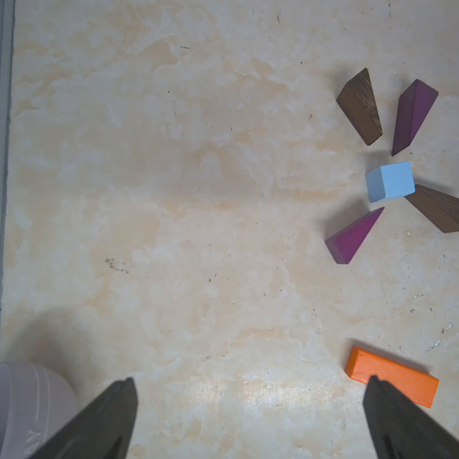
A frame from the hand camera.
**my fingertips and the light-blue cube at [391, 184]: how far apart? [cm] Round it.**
~23 cm

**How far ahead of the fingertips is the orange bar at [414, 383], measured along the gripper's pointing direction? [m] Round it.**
~0.11 m

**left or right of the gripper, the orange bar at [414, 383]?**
right

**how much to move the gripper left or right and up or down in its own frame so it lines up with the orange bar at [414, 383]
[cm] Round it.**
17 cm to the right and 14 cm down

